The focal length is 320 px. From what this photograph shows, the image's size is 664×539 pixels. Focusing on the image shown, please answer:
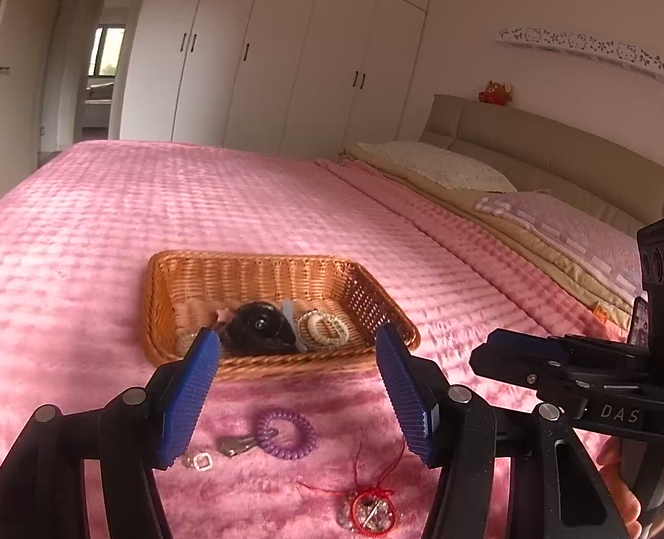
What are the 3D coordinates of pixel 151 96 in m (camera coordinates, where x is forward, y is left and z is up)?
(1.564, 1.099, 1.073)

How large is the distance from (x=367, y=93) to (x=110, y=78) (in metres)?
3.289

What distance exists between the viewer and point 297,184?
103.9 centimetres

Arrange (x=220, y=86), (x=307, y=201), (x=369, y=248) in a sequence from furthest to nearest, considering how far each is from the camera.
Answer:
(x=220, y=86) > (x=307, y=201) > (x=369, y=248)

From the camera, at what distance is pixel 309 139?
2222mm

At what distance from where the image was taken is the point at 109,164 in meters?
0.778

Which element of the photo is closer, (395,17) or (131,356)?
(131,356)

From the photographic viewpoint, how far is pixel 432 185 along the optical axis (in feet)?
3.957

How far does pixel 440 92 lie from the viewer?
204.2cm

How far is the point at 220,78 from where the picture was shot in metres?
1.716

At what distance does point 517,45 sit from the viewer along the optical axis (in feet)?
4.517

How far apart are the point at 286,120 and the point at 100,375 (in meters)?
2.158

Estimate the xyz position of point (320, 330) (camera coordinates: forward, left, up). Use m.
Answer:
(0.382, 0.013, -0.073)

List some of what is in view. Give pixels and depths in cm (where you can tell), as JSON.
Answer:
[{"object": "black band", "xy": [257, 327]}, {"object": "red cord bracelet", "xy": [369, 517]}, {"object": "wicker basket", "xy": [173, 296]}, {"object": "white bead bracelet", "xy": [321, 329]}, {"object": "purple coil tie", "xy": [284, 435]}, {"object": "pink bedspread", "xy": [35, 302], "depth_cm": 26.7}]

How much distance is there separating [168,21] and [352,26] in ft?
4.220

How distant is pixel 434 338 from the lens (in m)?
0.472

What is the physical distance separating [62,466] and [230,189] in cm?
84.0

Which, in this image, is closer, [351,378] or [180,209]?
[351,378]
